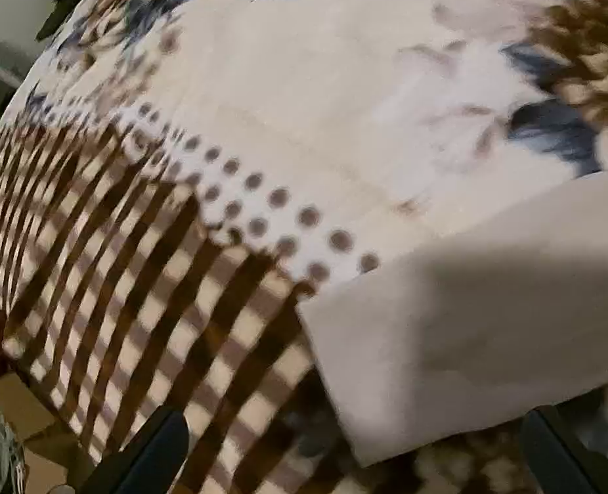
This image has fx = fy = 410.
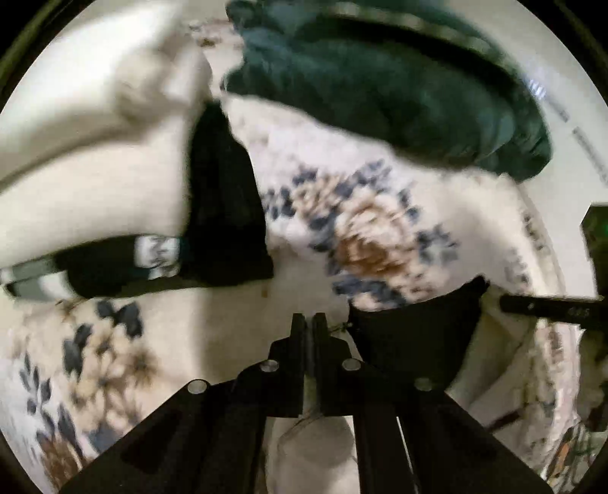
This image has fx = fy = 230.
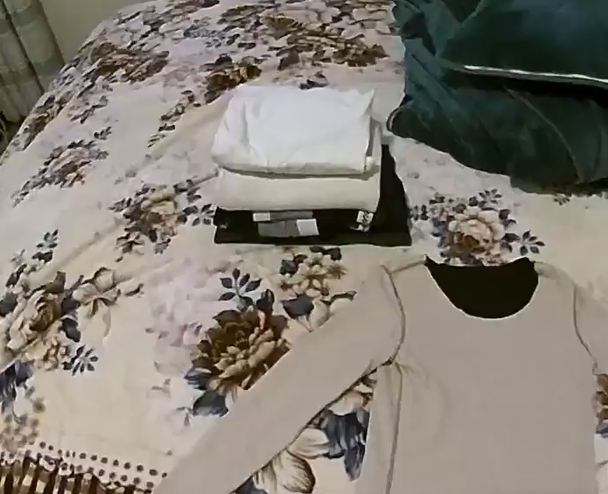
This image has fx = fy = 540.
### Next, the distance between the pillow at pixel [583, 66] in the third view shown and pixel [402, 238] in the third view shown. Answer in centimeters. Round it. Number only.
43

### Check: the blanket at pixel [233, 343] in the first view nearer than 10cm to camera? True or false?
False.

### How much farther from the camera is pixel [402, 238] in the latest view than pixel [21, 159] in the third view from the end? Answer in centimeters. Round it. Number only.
52

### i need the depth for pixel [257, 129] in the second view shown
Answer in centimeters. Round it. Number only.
24

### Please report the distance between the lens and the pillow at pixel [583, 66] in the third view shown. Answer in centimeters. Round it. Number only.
79

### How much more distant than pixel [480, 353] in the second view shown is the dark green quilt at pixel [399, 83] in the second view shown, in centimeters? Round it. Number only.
6

